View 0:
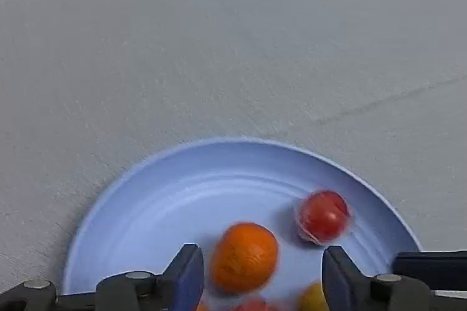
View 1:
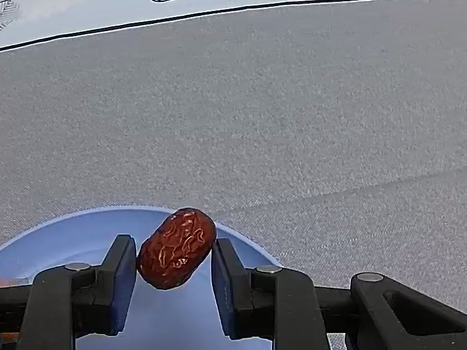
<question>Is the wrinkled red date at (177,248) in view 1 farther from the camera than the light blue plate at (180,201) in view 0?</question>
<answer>no</answer>
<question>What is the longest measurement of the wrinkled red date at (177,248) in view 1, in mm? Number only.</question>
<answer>30</answer>
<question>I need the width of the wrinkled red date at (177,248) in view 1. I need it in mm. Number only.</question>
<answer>18</answer>
